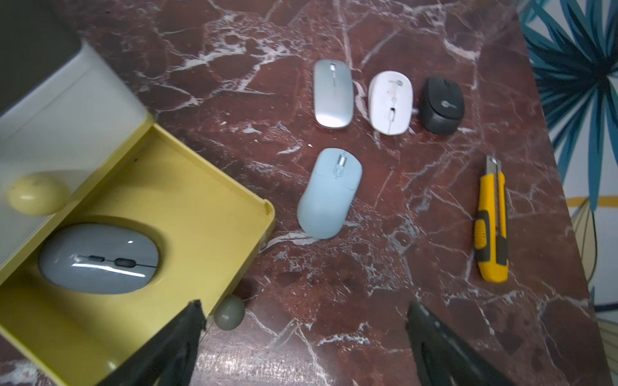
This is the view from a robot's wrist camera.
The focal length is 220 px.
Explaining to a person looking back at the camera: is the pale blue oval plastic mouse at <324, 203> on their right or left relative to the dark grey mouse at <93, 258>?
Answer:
Left.
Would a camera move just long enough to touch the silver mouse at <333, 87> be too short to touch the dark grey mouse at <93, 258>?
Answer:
No.
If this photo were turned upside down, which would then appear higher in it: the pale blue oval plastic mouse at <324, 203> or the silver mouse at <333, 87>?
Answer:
The pale blue oval plastic mouse.
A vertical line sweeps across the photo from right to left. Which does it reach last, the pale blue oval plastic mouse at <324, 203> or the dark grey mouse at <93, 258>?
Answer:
The dark grey mouse.
